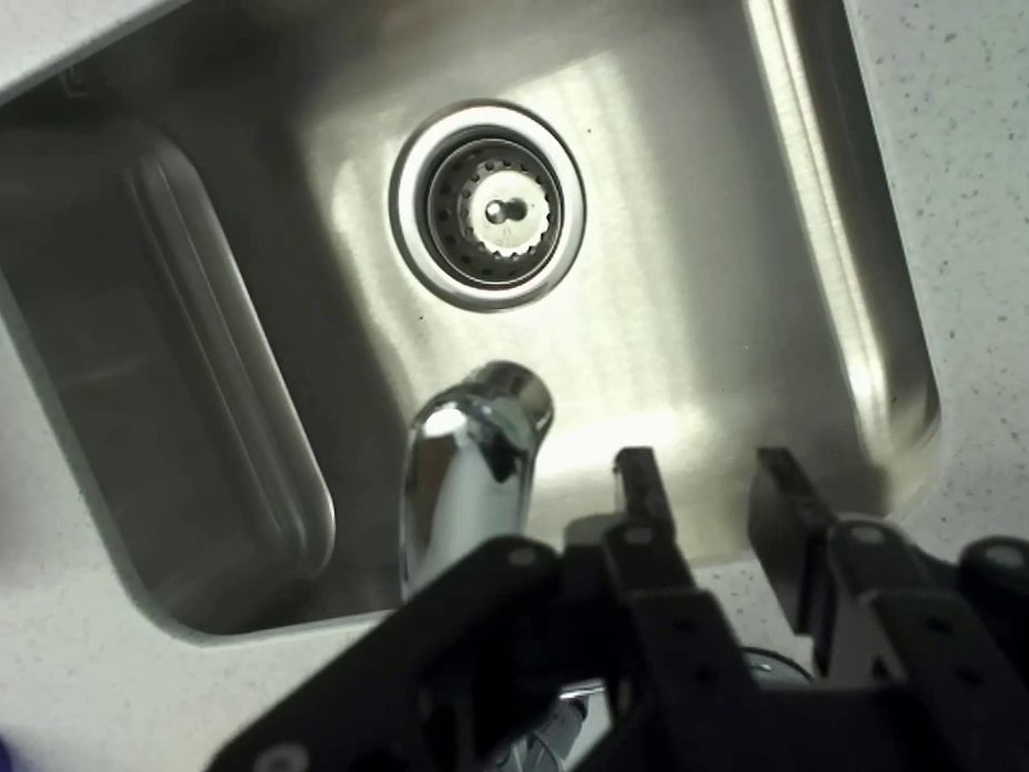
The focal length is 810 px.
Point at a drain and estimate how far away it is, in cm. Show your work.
Location: (487, 188)
Endpoints: (476, 104), (499, 308)
Size in the image = √((499 - 476)² + (308 - 104)²) = 205 px
True size ≈ 11.5 cm
Depth = focal length × true size / size in the image = 810 × 11.5 / 205 = 45.4 cm
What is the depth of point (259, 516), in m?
0.507
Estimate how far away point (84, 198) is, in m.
0.441
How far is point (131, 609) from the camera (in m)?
0.409
